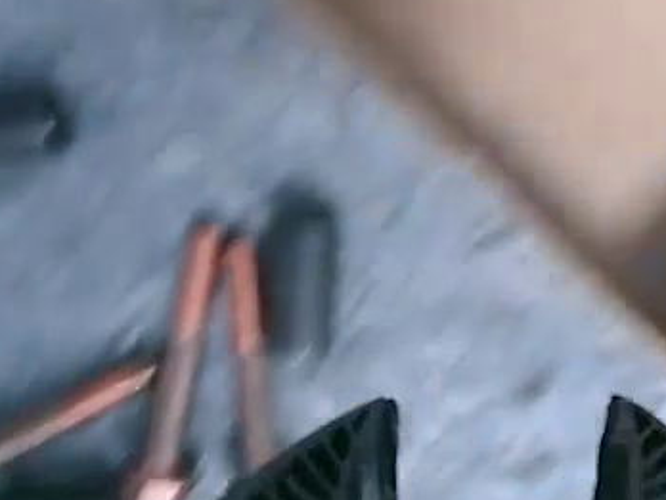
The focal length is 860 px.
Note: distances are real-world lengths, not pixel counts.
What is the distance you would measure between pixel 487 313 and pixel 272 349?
0.056 metres

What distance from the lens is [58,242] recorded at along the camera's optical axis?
23.7 centimetres

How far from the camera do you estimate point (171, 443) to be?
228 millimetres

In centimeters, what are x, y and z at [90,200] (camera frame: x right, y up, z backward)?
(-6.2, 1.3, -23.6)

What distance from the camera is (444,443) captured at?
22.8cm

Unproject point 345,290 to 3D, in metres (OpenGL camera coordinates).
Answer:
(0.003, -0.011, -0.230)

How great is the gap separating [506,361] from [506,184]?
0.047 metres

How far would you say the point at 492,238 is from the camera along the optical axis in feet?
0.736

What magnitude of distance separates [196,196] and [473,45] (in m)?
0.083

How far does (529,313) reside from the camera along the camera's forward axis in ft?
0.735

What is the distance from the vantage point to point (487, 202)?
0.735 feet

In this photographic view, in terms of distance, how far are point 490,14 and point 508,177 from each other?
4.3 cm

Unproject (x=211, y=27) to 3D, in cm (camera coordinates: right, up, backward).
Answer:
(-3.1, 5.7, -23.2)

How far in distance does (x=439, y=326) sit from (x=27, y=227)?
0.358 ft

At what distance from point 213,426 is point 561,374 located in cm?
9.3

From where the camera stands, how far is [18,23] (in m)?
0.236

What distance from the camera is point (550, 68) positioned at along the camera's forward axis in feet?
0.734

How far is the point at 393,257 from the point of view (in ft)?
0.749
